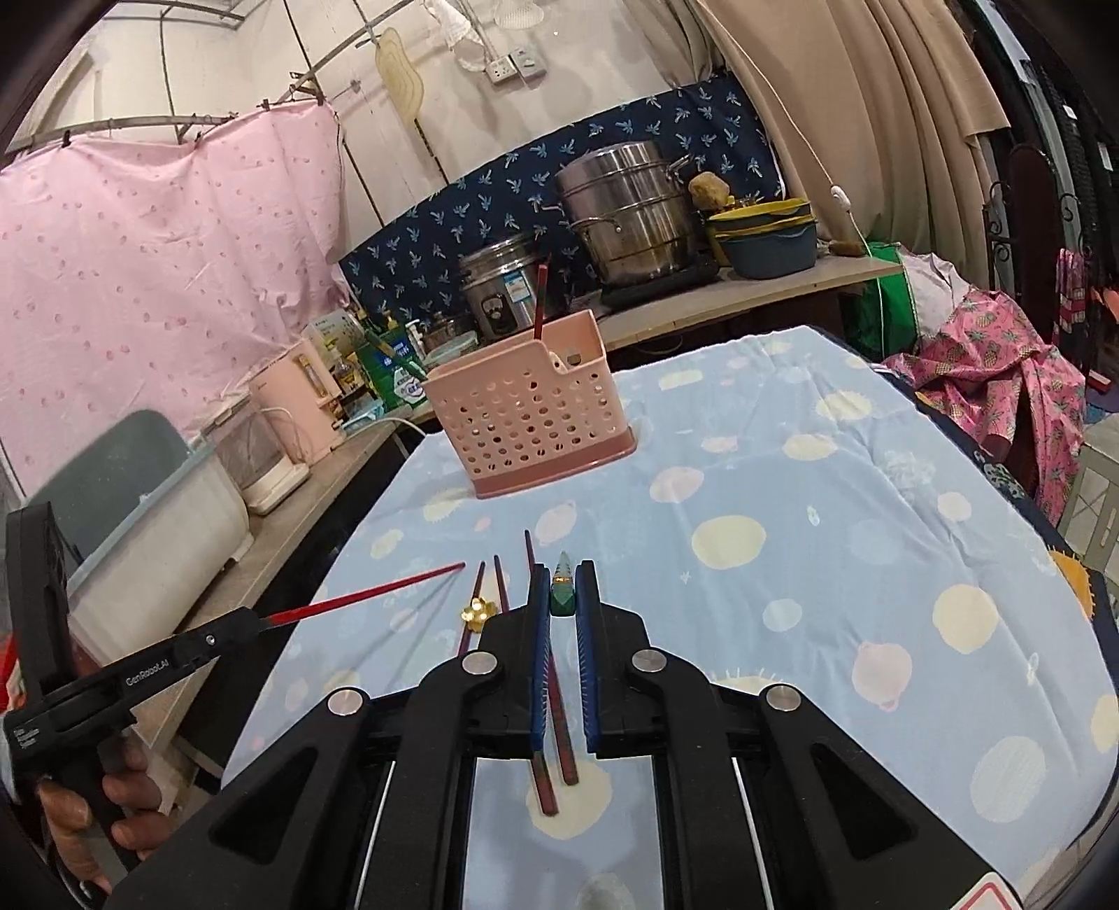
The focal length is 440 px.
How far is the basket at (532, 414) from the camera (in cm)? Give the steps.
Actual size ≈ 18.0 cm
Edge pixels: (449, 438), (612, 379)
Size in the image = sqrt((612 - 449)^2 + (438 - 379)^2) = 173 px
Distance from the camera = focal length * actual size / size in the image = 440 * 18.0 / 173 = 45.8 cm
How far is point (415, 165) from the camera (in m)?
1.153
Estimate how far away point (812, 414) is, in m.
0.366
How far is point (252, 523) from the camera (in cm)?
67.9
